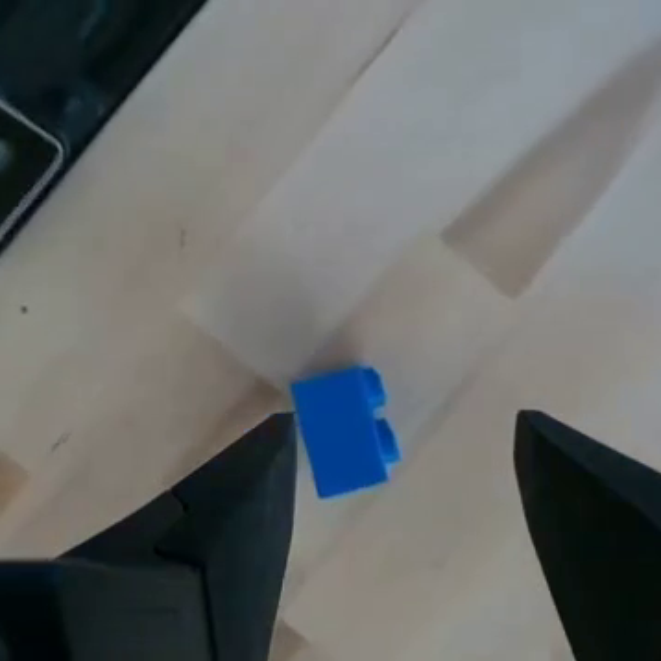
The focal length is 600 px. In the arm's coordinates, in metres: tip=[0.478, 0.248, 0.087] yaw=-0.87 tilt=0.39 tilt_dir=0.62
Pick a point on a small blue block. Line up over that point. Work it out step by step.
Small blue block: at (349, 440)
Spot straight below the gripper: (384, 408)
Error right in the picture ≈ -0.009 m
Error up in the picture ≈ -0.008 m
Picture right, in the arm's axes = (cos(yaw), sin(yaw)) = (cos(-0.87), sin(-0.87)) = (0.645, -0.764)
Picture up, in the arm's axes = (-sin(yaw), cos(yaw)) = (0.764, 0.645)
Move = error right * picture right + error up * picture up = -0.009 * (0.645, -0.764) + (-0.008) * (0.764, 0.645) = (-0.012, 0.002) m
New position = tip + move = (0.478, 0.248) + (-0.012, 0.002) = (0.466, 0.250) m
Distance to move = sqrt((-0.012)^2 + 0.002^2) = 0.012 m
Lined up to begin with (within 0.02 m)? 0.012 < 0.02, so yes
